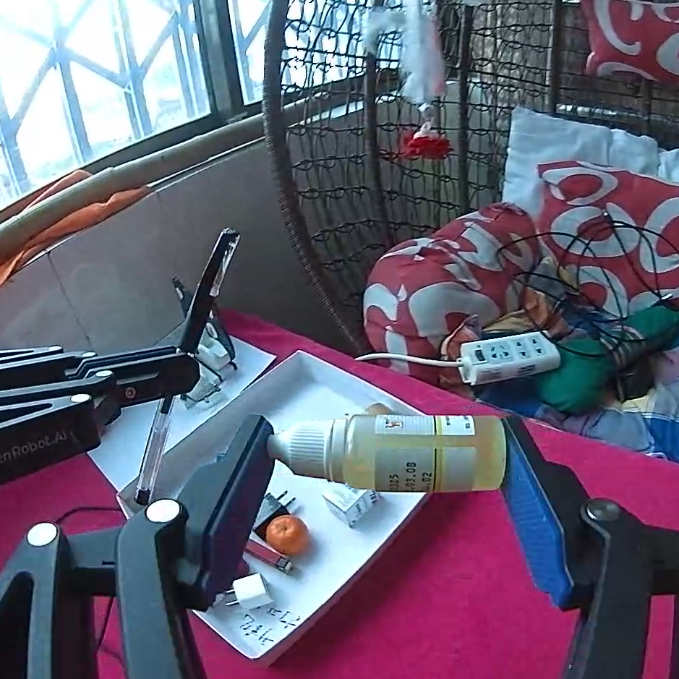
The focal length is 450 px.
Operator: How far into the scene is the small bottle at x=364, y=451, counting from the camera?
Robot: About 0.10 metres from the camera.
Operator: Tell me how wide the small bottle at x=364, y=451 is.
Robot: Probably around 0.02 metres.
